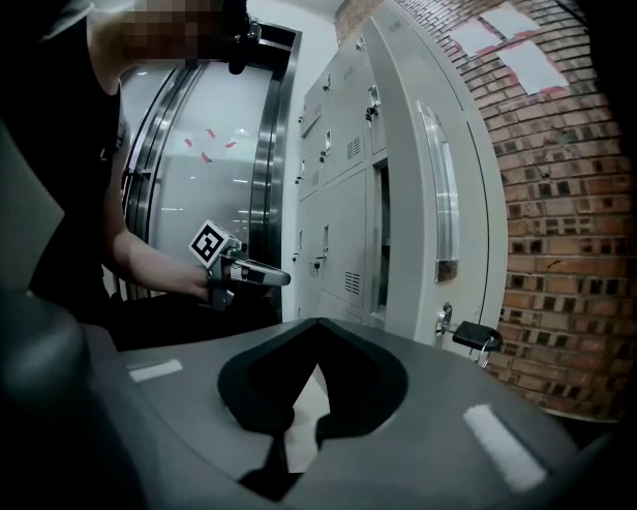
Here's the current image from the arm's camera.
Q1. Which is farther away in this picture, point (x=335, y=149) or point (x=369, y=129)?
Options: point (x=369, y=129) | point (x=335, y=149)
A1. point (x=335, y=149)

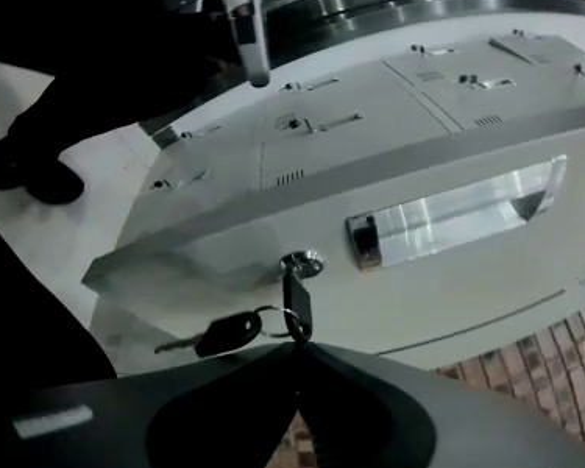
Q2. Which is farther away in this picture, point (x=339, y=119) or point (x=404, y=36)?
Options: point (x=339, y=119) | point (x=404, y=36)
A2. point (x=404, y=36)

